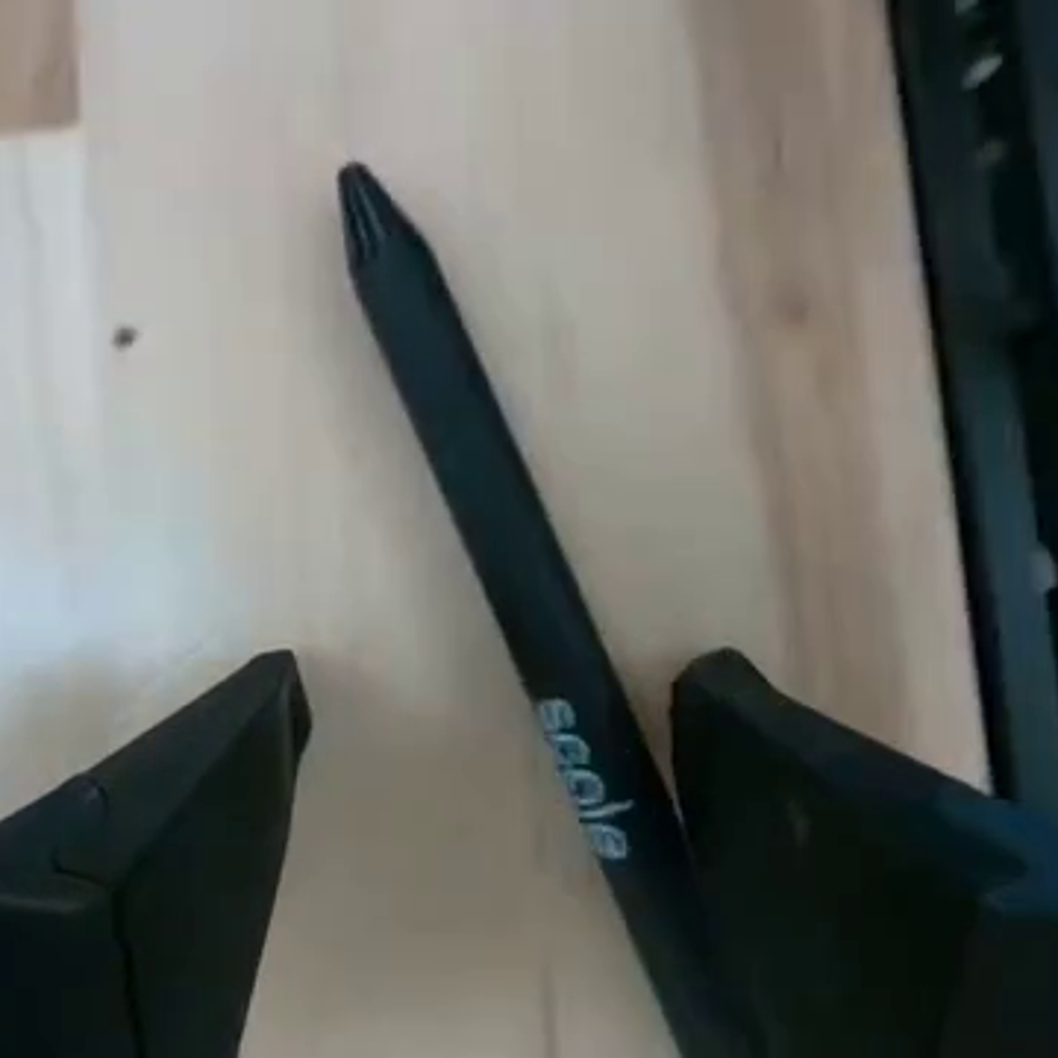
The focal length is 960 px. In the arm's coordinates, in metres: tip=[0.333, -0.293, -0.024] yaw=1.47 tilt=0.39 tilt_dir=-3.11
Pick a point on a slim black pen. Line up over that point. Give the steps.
Slim black pen: at (477, 530)
Where the gripper would land: (485, 704)
Gap right in the image ≈ -0.002 m
Gap up in the image ≈ 0.019 m
Image right, in the arm's axes = (cos(yaw), sin(yaw)) = (cos(1.47), sin(1.47)) = (0.101, 0.995)
Image up, in the arm's axes = (-sin(yaw), cos(yaw)) = (-0.995, 0.101)
Move = gap right · image right + gap up · image up = -0.002 · (0.101, 0.995) + 0.019 · (-0.995, 0.101) = (-0.019, 0.000) m
New position = tip + move = (0.333, -0.293) + (-0.019, 0.000) = (0.314, -0.293) m
Length of the move = √((-0.019)² + 0.000²) = 0.019 m
Lined up to begin with (within 0.02 m)? 0.019 < 0.02, so yes
